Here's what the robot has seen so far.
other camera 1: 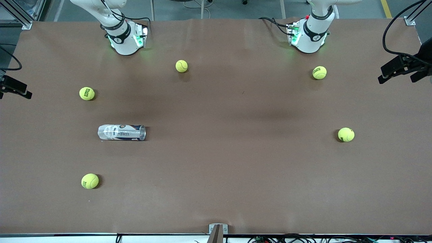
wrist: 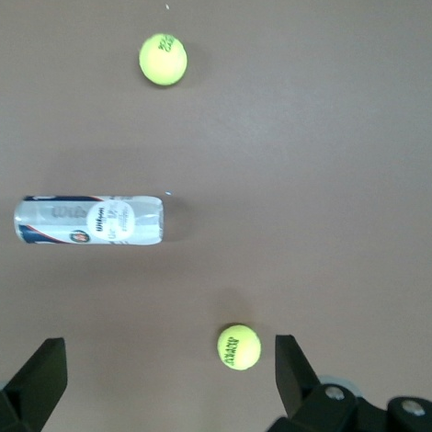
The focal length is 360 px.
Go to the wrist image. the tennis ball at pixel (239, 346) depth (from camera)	55.3cm
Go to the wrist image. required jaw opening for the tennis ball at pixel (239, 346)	6.9cm
